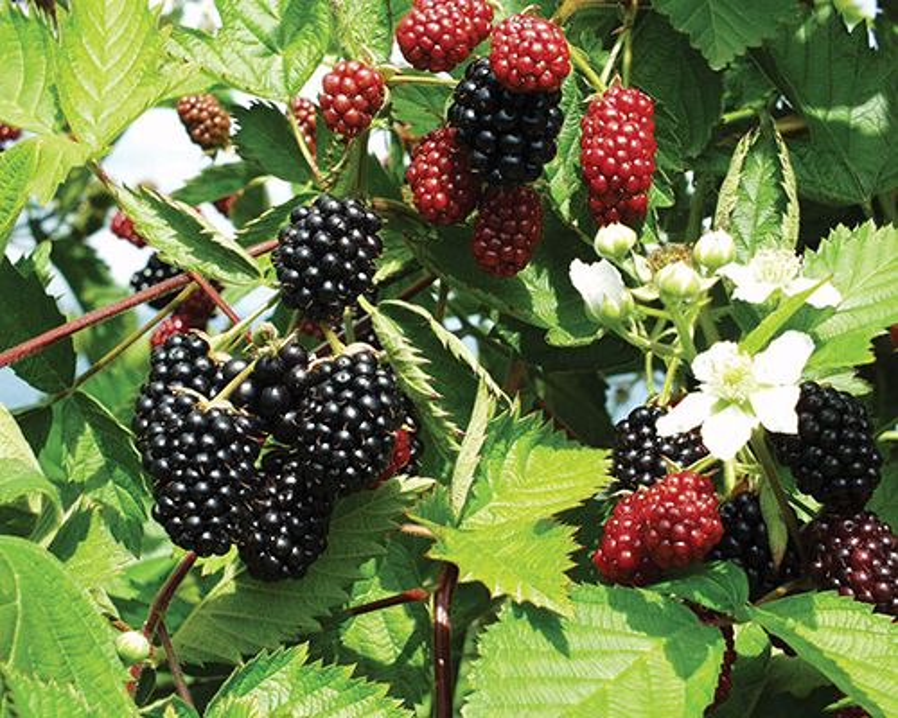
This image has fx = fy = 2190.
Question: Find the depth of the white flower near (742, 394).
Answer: About 38.7 cm.

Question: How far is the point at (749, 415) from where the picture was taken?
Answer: About 39.2 cm.

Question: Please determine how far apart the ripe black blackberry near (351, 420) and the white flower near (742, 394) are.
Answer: About 6.9 cm.

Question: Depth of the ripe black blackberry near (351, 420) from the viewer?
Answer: About 38.9 cm.

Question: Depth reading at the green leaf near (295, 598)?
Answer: About 42.5 cm.

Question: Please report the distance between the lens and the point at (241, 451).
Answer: About 39.4 cm.

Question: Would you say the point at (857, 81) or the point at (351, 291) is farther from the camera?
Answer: The point at (857, 81).

